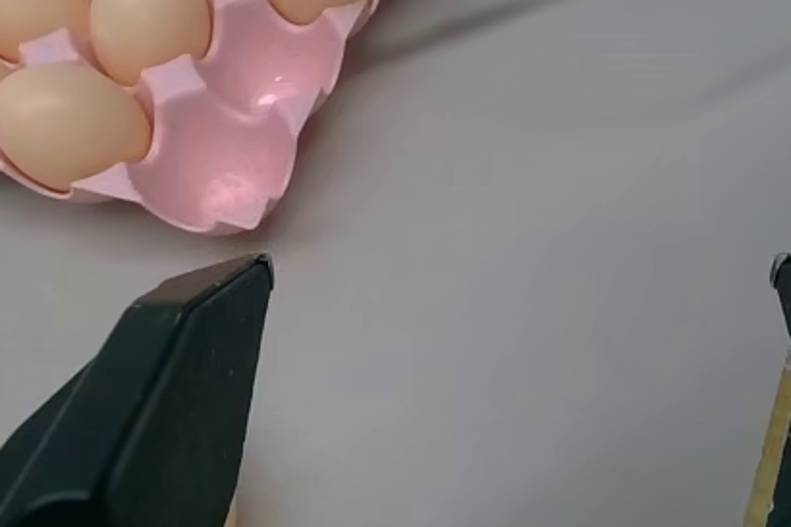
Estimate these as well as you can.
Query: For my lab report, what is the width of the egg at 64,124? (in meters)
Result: about 0.039 m
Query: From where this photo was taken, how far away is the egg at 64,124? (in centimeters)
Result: about 21.6 cm
